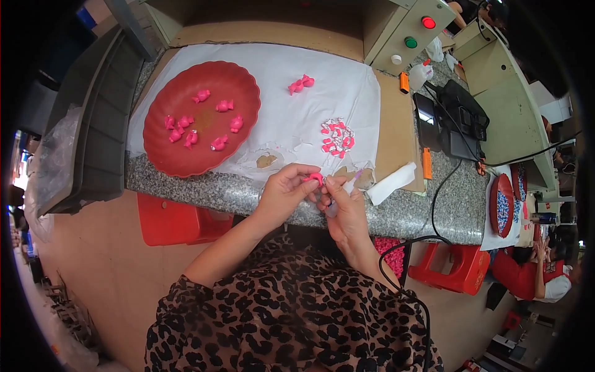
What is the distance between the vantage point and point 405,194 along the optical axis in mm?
381

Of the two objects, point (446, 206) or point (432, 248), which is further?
point (432, 248)

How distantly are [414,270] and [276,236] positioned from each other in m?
1.19

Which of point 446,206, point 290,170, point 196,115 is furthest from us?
point 446,206

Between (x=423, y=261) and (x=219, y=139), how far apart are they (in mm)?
1386

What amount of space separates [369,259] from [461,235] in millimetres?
375

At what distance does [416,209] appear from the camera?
1.263 feet

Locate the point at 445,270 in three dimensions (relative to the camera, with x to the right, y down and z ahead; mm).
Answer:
(1316, 625, 1283)

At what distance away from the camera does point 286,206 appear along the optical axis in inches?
11.29

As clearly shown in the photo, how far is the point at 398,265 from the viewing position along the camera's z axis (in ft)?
3.60

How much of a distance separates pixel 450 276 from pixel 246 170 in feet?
4.04

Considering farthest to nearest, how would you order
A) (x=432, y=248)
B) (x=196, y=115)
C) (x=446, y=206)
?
(x=432, y=248)
(x=446, y=206)
(x=196, y=115)

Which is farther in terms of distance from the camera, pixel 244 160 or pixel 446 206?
pixel 446 206

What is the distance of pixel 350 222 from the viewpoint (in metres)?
0.28

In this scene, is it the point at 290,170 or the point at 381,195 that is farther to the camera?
the point at 381,195

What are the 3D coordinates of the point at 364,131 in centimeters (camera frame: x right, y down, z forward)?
(12.8, -14.3, 35.4)

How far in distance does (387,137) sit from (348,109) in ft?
0.35

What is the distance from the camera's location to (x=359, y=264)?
31.1 centimetres

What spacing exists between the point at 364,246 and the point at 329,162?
0.538 feet

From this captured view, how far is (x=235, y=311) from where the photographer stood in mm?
201

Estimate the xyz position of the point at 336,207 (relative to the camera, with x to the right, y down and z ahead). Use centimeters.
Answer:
(5.5, 0.9, 29.8)

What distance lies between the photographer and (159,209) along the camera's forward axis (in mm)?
564

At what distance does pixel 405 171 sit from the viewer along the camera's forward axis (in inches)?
14.23
